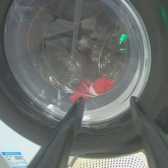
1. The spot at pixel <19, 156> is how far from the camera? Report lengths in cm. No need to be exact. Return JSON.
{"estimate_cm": 46}
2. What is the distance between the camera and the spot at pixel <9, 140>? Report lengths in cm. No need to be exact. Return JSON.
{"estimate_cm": 42}
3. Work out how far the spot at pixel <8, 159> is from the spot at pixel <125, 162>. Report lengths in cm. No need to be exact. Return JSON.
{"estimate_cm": 46}
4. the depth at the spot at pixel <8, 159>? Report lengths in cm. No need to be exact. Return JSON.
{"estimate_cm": 47}
